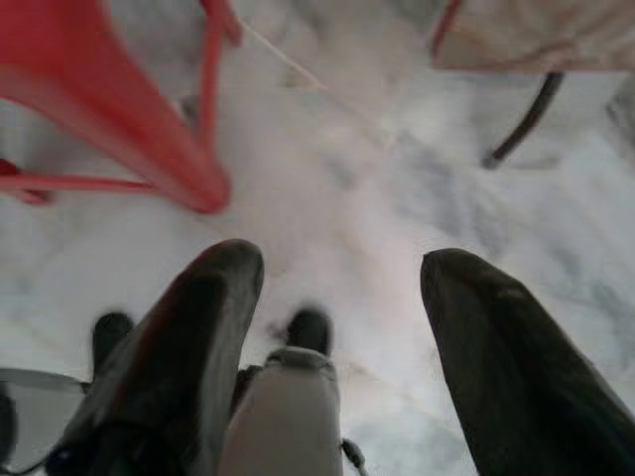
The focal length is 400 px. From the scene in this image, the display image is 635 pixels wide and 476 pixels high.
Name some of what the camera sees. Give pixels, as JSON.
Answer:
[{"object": "stool leg", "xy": [130, 119]}]

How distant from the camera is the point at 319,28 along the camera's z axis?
26.55 inches

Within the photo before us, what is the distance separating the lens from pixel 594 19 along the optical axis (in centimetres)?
37.5

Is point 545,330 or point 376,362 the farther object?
point 376,362

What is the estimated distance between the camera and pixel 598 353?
670 mm

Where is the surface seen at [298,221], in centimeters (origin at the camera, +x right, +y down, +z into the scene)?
(-2.9, -1.6, 65.1)

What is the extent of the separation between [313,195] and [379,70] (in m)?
0.243

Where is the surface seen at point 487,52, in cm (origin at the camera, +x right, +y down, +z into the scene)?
(18.1, -18.9, 41.9)

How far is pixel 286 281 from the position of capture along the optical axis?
64.2 cm

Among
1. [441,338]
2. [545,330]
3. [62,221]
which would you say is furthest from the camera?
[62,221]

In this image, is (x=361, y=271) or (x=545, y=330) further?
(x=361, y=271)

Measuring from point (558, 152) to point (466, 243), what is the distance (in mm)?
229

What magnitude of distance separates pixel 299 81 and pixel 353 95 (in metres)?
0.094

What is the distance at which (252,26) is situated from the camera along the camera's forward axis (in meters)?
0.667

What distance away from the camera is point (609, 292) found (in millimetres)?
675

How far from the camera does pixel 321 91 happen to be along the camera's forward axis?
26.28 inches

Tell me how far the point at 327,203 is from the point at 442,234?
0.649 feet

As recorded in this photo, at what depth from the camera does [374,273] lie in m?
0.652
